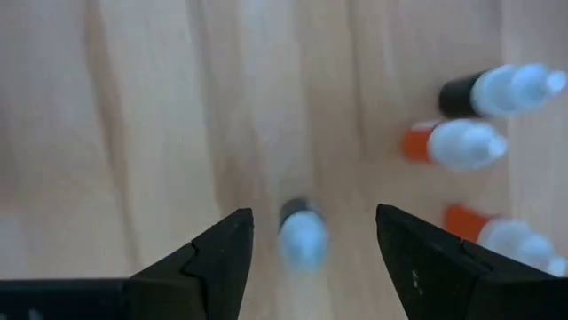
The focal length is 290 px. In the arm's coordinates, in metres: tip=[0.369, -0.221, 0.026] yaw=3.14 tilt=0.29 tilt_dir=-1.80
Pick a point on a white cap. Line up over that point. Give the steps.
White cap: pixel (303, 233)
Going straight down, the gripper lands at: (313, 213)
Gap right in the picture ≈ -0.005 m
Gap up in the picture ≈ -0.004 m
Picture right, in the arm's axes = (cos(yaw), sin(yaw)) = (cos(3.14), sin(3.14)) = (-1.000, 0.002)
Picture up, in the arm's axes = (-sin(yaw), cos(yaw)) = (-0.002, -1.000)
Move = gap right × picture right + gap up × picture up = -0.005 × (-1.000, 0.002) + (-0.004) × (-0.002, -1.000) = (0.005, 0.004) m
Target = tip + move = (0.369, -0.221) + (0.005, 0.004) = (0.374, -0.217) m
Length of the move = √(0.005² + 0.004²) = 0.006 m
Lined up before the move (within 0.02 m)? 0.006 < 0.02, so yes
